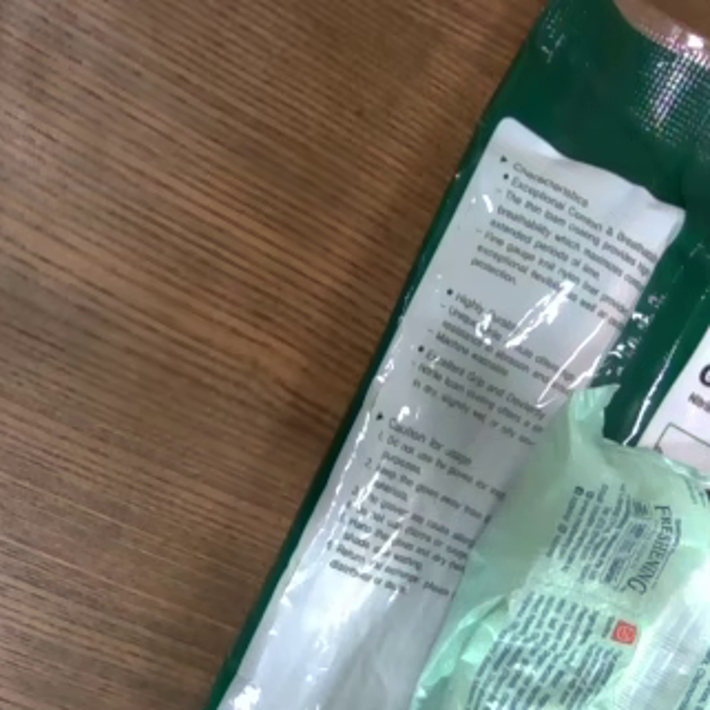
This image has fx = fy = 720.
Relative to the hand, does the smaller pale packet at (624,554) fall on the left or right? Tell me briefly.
The lateral correction needed for the smaller pale packet at (624,554) is to the right.
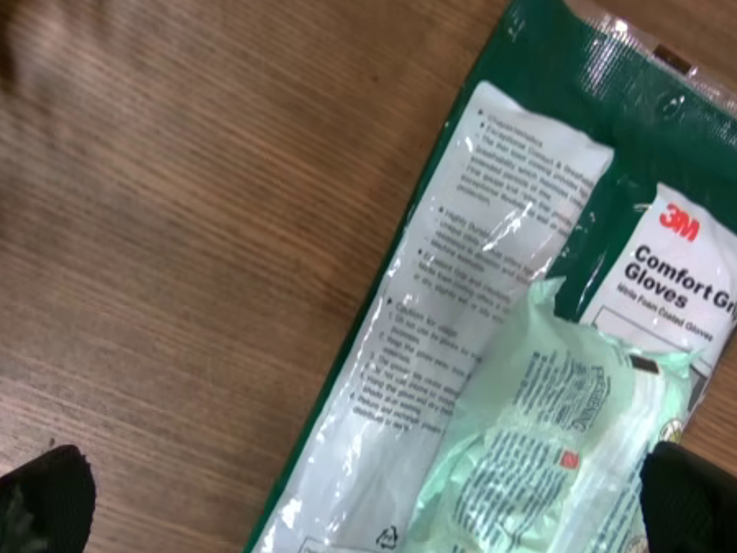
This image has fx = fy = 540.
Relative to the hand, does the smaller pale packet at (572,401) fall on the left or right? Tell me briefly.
The lateral correction needed for the smaller pale packet at (572,401) is to the right.
